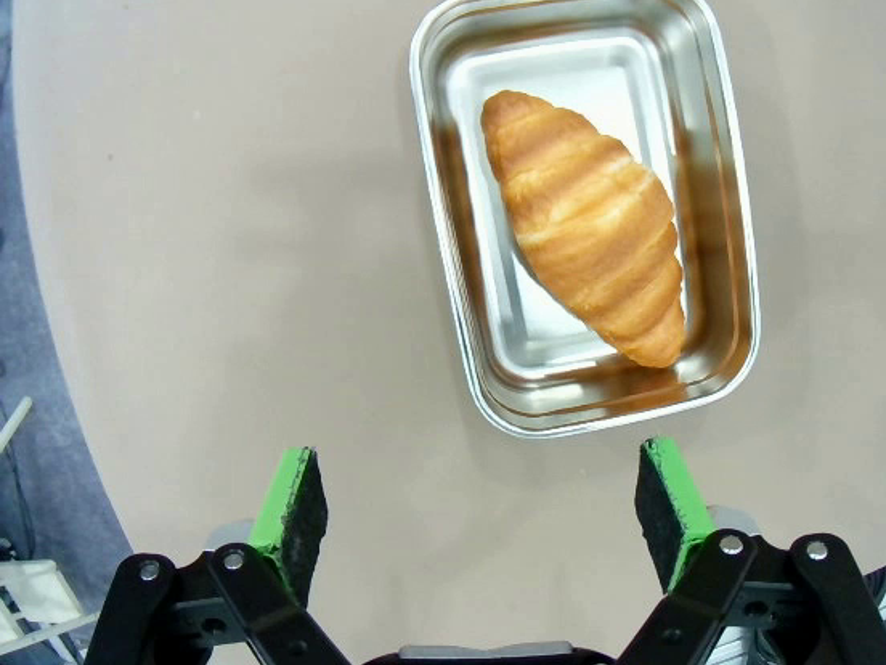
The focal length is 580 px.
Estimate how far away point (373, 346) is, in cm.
29.2
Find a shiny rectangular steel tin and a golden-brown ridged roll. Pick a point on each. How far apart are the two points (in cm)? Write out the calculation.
Shiny rectangular steel tin: at (621, 50), depth ≈ 26.7 cm
Golden-brown ridged roll: at (589, 212), depth ≈ 24.9 cm
Gap across the image ≈ 8.8 cm
Depth gap = 26.7 − 24.9 = 1.8 cm
Total distance = √(gap across the image² + depth gap²) = √(8.8² + 1.8²) = 9.0 cm
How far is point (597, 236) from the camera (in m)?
0.249
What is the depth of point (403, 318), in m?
0.290
